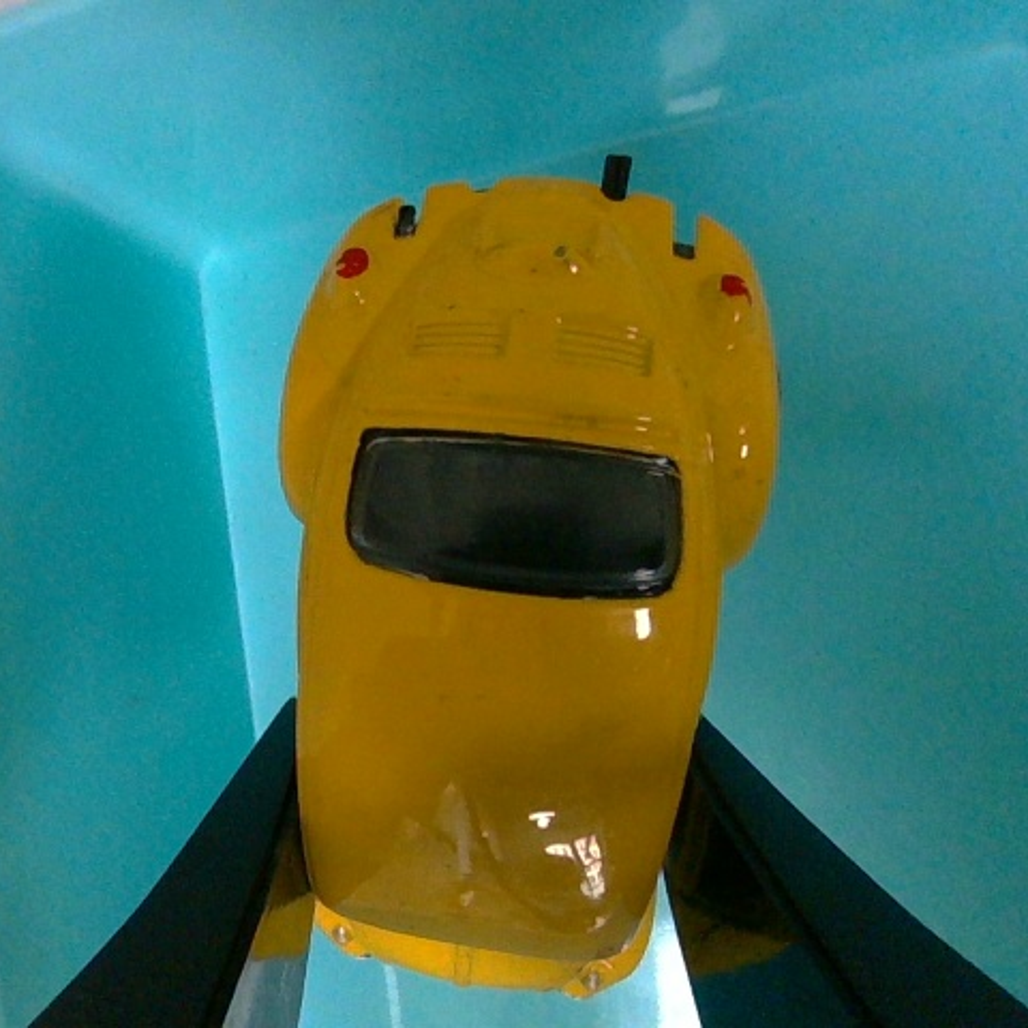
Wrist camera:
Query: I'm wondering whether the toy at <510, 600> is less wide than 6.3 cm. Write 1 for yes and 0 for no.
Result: 1
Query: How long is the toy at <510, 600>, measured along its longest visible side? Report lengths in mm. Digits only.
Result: 76
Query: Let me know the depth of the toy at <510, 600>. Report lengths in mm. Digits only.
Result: 69
